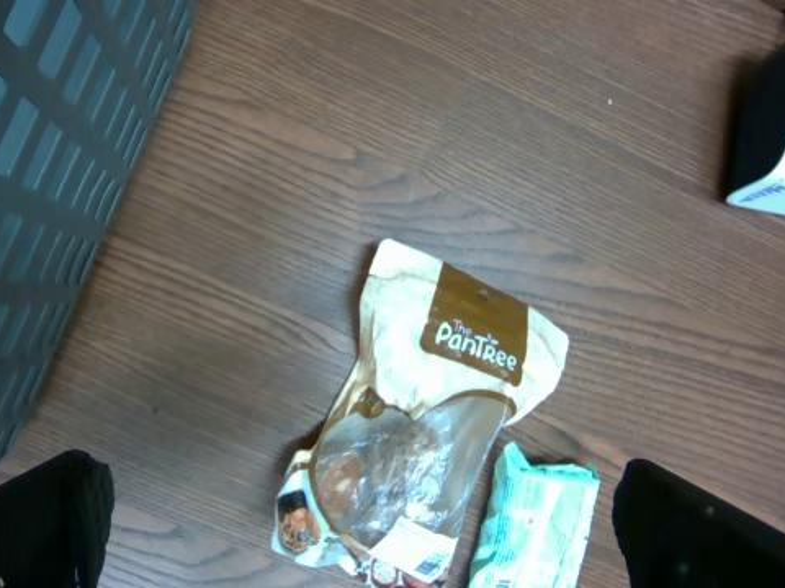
On the wrist cam picture, the teal packet located at x=529, y=554 is away from where the fingers aim, vertically, by 24.4 centimetres down.
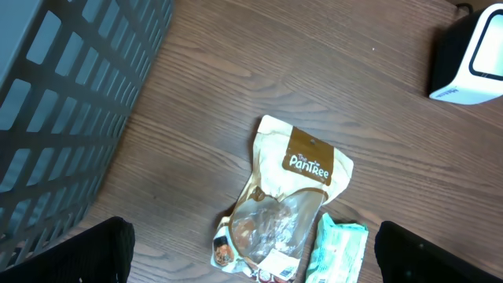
On the wrist cam picture, the grey slatted basket located at x=79, y=48 is away from where the fingers aim, vertically, by 5.5 centimetres up.
